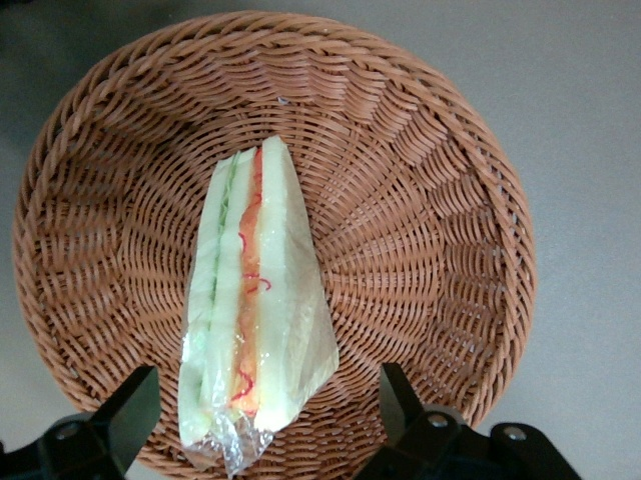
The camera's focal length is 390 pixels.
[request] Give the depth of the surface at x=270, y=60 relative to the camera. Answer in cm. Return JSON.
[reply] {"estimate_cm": 19.0}
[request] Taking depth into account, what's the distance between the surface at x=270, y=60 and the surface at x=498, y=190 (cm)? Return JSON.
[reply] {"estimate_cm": 12.9}
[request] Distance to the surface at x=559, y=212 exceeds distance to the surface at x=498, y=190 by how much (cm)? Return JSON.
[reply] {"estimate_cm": 5.6}
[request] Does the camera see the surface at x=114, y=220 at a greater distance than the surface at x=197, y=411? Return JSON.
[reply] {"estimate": true}
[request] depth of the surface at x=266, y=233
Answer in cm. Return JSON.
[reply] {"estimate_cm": 18.8}
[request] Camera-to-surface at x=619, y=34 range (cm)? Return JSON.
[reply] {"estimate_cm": 21.9}
